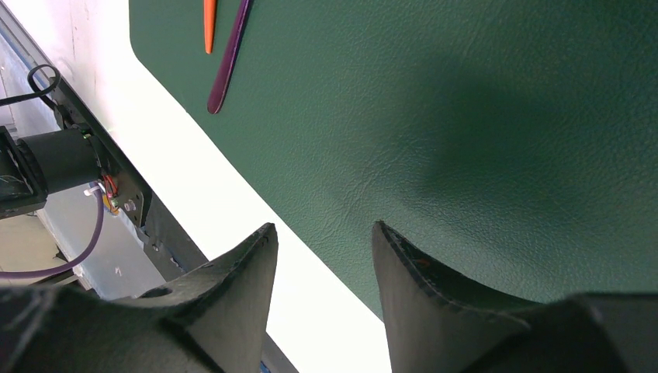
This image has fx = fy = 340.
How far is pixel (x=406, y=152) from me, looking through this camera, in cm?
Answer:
15.1cm.
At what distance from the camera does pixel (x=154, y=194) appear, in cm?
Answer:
33.7cm.
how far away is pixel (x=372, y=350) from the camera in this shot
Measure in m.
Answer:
0.217m.
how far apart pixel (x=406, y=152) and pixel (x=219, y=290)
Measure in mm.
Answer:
105mm.
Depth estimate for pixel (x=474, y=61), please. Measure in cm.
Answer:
12.2cm.
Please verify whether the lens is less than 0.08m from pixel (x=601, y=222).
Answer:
No.
